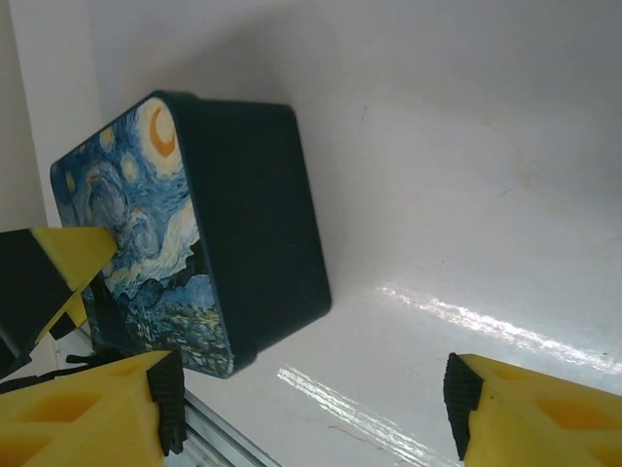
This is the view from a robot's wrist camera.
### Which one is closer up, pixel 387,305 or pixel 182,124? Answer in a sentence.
Pixel 182,124 sits closer.

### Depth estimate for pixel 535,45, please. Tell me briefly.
Somewhere near 13.1 cm.

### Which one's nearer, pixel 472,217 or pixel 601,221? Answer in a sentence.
Pixel 601,221 is closer to the camera.

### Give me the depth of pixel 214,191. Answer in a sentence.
I'd say 16.2 cm.

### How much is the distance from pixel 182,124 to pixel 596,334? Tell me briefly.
Approximately 17.6 cm.

